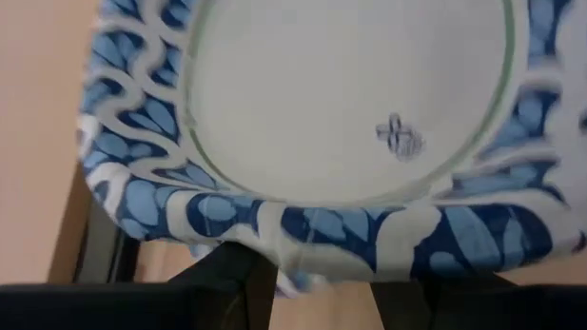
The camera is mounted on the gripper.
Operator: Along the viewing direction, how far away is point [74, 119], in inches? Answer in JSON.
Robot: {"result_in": 14.6}
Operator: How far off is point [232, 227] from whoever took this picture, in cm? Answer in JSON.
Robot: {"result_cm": 7.7}
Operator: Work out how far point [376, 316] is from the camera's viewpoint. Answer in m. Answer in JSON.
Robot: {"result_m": 0.181}
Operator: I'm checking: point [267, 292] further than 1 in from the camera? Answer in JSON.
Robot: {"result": true}
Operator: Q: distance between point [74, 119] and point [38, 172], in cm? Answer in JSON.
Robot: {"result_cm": 9.4}
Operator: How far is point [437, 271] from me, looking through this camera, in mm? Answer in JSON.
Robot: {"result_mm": 63}
